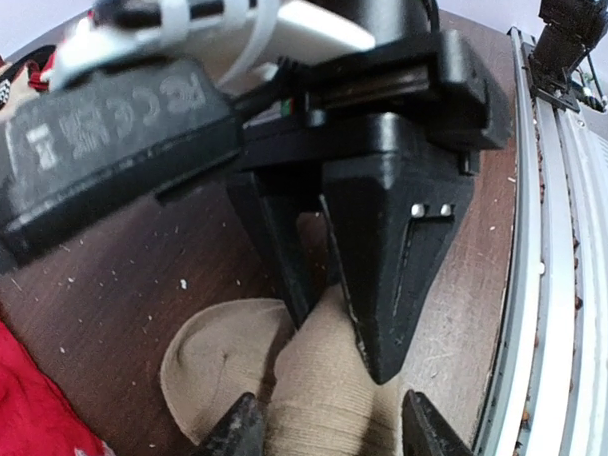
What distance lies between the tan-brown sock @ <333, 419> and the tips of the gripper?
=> 0.4 centimetres
